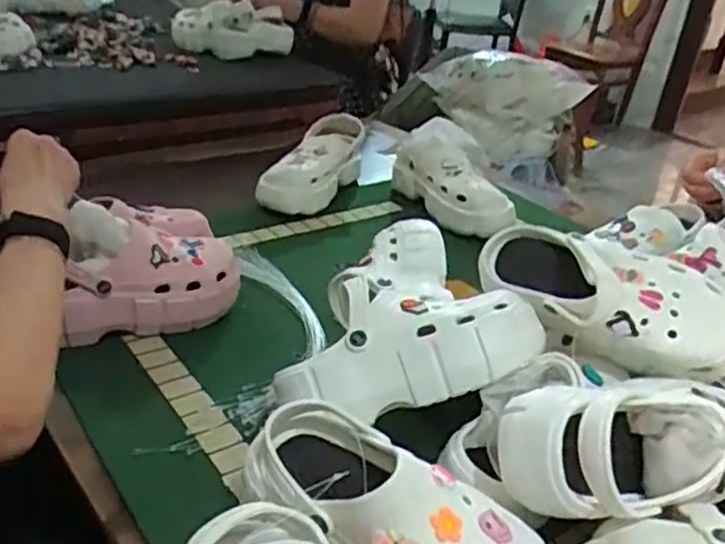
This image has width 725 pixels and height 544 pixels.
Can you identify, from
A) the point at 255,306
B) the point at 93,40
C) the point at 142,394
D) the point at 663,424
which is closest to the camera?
the point at 663,424

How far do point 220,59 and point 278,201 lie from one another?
0.908m

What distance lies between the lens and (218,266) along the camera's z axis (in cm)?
84.7

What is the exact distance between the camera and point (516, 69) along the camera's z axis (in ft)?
5.304

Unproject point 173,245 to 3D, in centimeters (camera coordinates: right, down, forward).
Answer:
(-21.7, -3.0, 82.5)

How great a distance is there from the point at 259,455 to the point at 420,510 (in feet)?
0.475

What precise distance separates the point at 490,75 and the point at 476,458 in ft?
3.851

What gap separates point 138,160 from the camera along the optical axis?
134.8 cm

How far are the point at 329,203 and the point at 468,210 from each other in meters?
0.232

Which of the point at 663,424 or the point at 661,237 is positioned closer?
the point at 663,424

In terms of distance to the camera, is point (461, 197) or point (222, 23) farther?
point (222, 23)

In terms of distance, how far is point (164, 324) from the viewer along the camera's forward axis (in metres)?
0.817

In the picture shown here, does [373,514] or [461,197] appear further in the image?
[461,197]

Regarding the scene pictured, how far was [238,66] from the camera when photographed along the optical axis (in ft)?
6.068

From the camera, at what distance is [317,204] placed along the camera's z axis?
3.878 ft

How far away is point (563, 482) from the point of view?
0.514 metres

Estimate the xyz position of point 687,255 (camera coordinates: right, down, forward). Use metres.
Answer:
(0.401, -0.020, 0.908)

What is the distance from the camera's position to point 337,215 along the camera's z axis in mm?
1168

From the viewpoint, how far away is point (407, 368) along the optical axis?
62.3 centimetres

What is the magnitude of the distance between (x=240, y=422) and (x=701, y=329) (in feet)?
1.407

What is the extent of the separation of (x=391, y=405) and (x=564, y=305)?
0.603 ft

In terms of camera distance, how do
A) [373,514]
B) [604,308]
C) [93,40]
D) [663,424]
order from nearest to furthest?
[373,514]
[663,424]
[604,308]
[93,40]

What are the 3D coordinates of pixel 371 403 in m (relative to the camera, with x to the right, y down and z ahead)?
(0.008, 0.114, 0.633)
